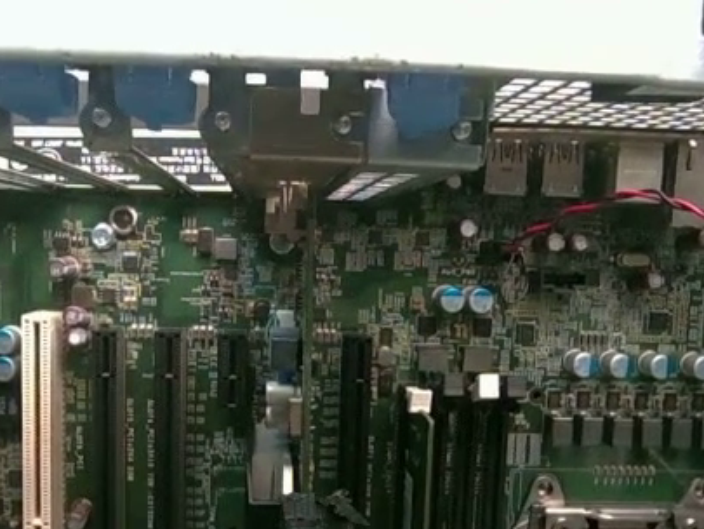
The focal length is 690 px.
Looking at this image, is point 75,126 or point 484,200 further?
point 484,200

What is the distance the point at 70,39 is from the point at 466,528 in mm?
207

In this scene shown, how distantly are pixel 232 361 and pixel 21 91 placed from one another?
0.442 ft

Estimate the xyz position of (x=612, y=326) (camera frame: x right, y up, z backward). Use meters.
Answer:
(0.088, -0.021, -0.240)

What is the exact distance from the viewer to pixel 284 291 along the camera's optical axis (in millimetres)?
226

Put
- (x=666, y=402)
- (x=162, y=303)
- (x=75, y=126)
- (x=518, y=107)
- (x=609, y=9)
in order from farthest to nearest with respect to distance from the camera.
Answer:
(x=666, y=402) → (x=162, y=303) → (x=518, y=107) → (x=75, y=126) → (x=609, y=9)

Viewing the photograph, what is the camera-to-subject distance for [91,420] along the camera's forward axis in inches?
8.57

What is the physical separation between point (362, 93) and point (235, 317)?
0.410 ft

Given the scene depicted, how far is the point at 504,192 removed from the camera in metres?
0.22

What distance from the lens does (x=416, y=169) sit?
126 millimetres

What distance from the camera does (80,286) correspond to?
0.22 meters

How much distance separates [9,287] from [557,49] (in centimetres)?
19.3

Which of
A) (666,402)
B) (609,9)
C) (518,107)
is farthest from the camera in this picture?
(666,402)

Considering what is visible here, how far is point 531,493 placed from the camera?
0.778 ft

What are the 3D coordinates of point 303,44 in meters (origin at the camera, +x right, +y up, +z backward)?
(-0.005, 0.024, -0.076)

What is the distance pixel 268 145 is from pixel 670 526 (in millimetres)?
211

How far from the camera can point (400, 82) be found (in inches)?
4.19

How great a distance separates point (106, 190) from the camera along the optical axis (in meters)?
0.21

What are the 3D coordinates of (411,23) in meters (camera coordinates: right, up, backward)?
(0.006, 0.026, -0.078)

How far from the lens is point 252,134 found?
114mm

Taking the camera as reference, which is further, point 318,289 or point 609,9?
point 318,289

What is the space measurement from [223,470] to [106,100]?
149 millimetres

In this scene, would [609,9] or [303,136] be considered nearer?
[609,9]
